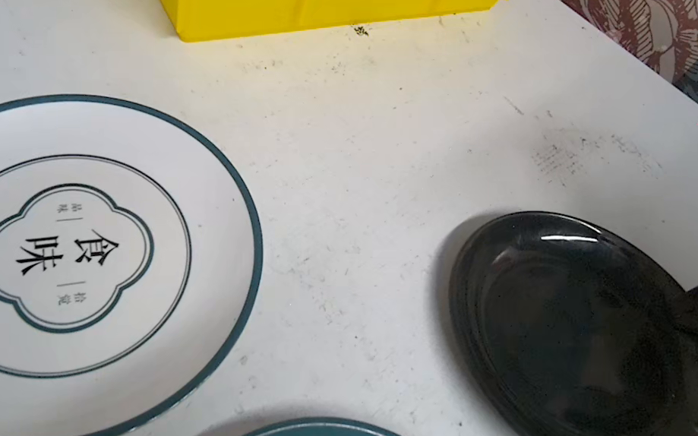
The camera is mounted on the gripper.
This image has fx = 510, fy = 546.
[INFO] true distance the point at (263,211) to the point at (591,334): 207mm
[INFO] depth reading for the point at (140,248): 256mm
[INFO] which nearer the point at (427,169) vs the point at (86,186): the point at (86,186)
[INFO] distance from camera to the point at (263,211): 301mm
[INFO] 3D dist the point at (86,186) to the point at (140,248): 47mm
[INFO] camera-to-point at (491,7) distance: 531mm
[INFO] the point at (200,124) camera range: 322mm
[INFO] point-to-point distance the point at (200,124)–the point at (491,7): 351mm
